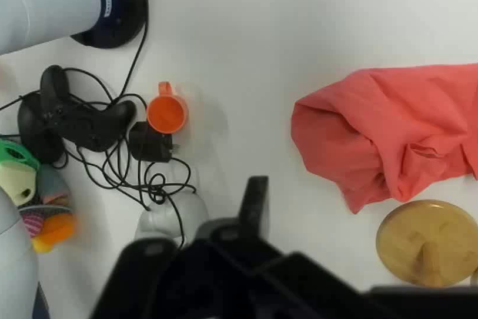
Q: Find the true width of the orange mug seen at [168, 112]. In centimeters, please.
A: around 6.0 cm
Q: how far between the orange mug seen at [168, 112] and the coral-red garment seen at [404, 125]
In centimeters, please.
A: around 35.7 cm
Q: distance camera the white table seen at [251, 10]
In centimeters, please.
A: around 61.0 cm
